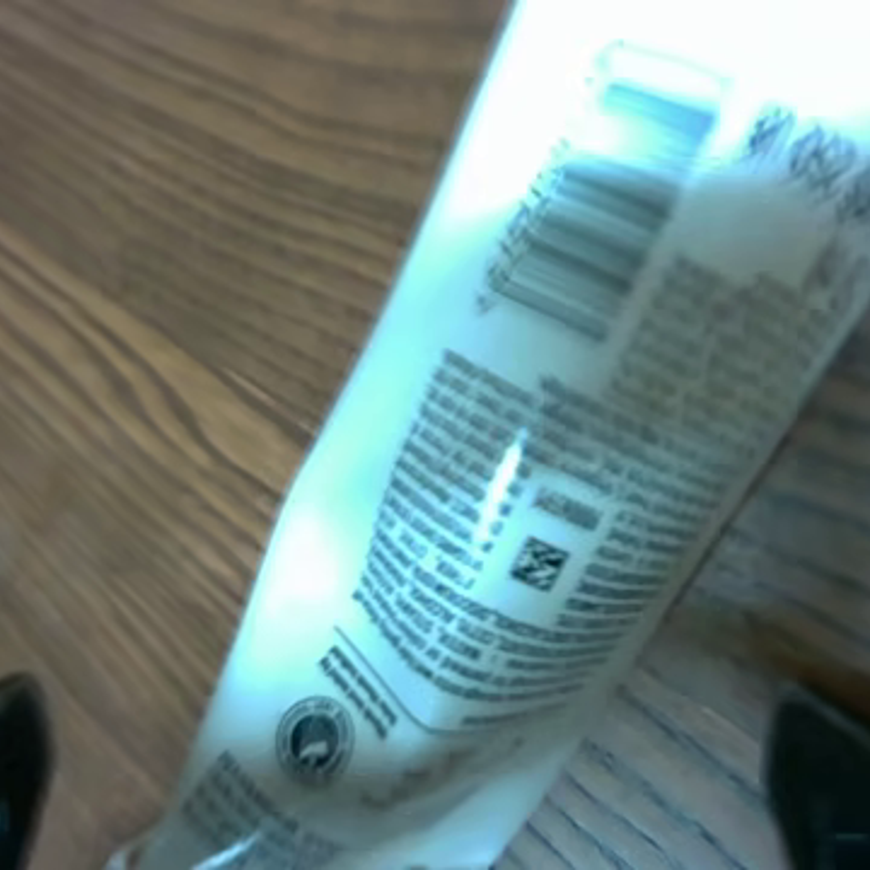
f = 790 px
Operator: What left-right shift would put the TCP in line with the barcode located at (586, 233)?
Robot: 16 mm to the right
